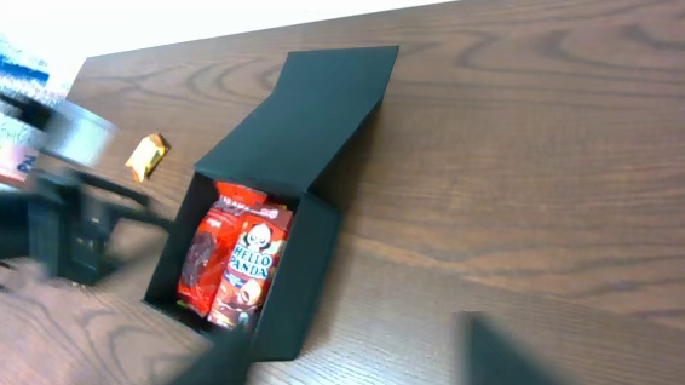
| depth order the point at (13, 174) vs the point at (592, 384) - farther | The point at (13, 174). |
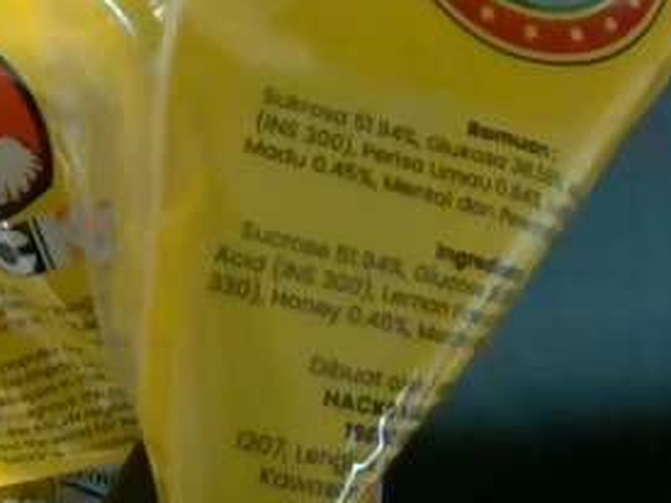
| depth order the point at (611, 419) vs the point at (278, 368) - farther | The point at (611, 419). |
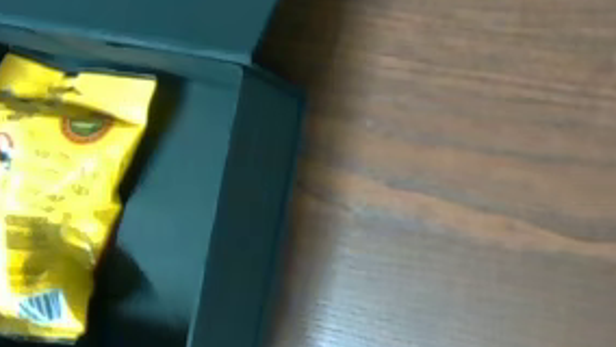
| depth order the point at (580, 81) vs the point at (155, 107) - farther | The point at (155, 107). |
